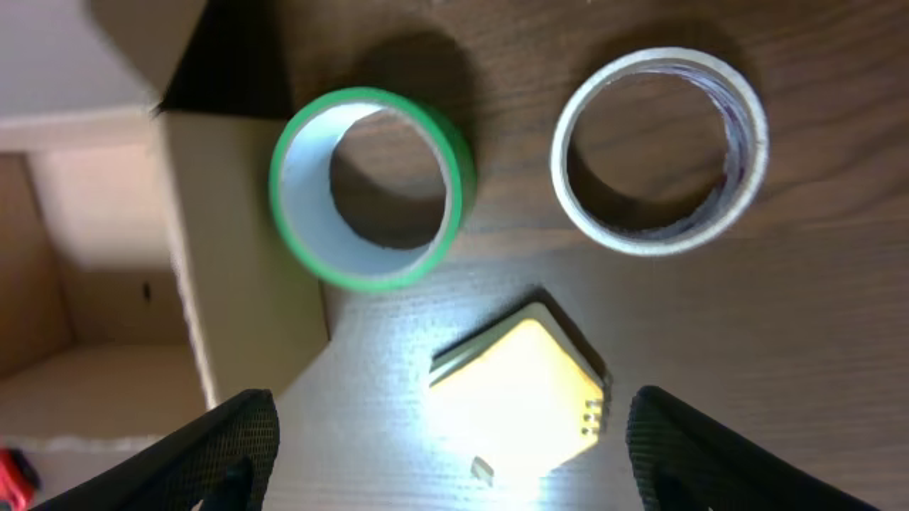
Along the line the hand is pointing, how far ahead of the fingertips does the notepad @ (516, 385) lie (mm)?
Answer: 121 mm
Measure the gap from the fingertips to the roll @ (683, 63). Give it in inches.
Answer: 7 in
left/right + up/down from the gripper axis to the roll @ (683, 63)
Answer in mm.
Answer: right: 98 mm, up: 64 mm
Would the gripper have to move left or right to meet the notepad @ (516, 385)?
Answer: right
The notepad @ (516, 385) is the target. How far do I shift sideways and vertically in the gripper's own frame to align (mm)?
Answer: right: 34 mm, down: 93 mm
